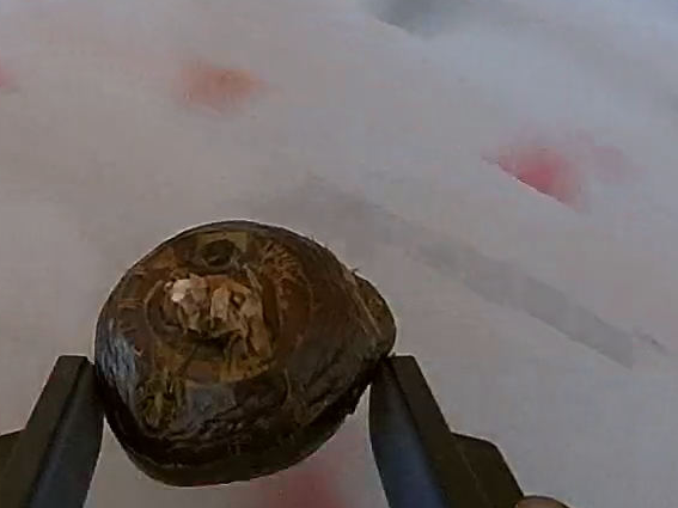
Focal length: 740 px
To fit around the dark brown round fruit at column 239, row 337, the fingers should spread 4 cm.
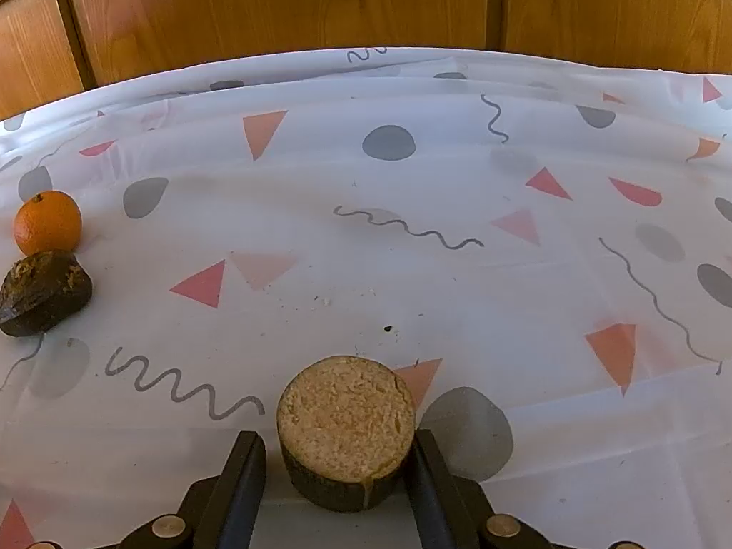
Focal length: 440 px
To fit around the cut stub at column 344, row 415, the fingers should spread 3 cm.
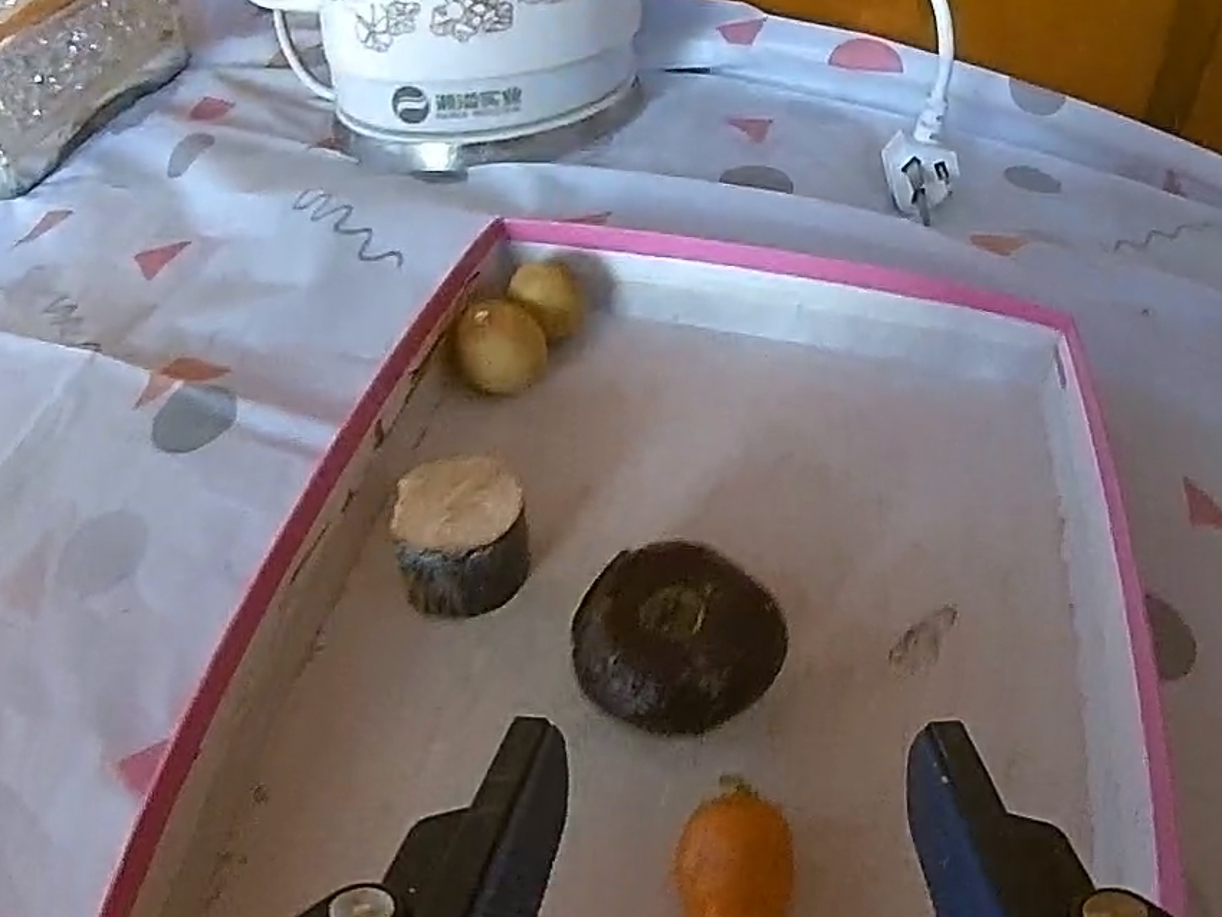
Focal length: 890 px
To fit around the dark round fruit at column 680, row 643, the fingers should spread 4 cm.
